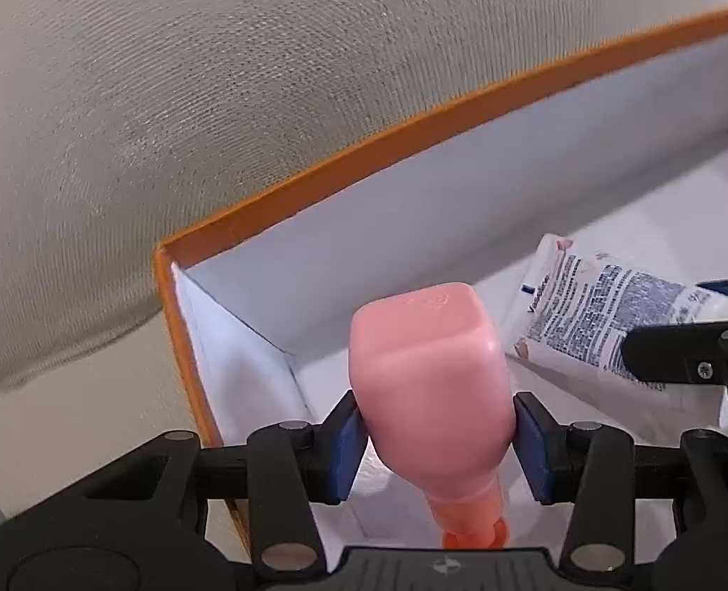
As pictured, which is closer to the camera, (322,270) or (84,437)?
(322,270)

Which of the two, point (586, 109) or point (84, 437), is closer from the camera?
point (586, 109)

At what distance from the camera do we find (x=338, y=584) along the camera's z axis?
0.188ft

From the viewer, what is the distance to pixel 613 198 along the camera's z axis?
23.4 cm

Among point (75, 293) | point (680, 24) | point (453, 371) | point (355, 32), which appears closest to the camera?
point (453, 371)

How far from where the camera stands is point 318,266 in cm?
19.7

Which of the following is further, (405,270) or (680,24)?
(405,270)

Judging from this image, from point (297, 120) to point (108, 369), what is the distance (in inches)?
7.01

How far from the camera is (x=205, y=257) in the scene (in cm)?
16.8

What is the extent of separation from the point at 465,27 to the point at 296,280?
148 millimetres

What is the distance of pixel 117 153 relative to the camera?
0.720 ft

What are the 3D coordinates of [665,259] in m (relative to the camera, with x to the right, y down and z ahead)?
(0.141, -0.017, 0.218)

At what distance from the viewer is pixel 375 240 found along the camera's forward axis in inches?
7.77

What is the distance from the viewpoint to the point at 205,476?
0.310 feet

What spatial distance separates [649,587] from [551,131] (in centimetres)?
16.9

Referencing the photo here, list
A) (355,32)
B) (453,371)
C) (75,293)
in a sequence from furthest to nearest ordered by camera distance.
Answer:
(75,293) > (355,32) > (453,371)

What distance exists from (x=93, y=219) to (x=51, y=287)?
0.052 metres

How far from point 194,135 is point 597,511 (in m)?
0.223

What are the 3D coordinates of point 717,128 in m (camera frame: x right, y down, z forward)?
(0.179, -0.087, 0.216)

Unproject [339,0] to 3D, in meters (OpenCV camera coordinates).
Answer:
(-0.015, -0.128, 0.204)

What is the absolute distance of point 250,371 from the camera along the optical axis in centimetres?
19.6

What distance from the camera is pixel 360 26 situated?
0.708 ft

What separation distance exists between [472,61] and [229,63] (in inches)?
4.77
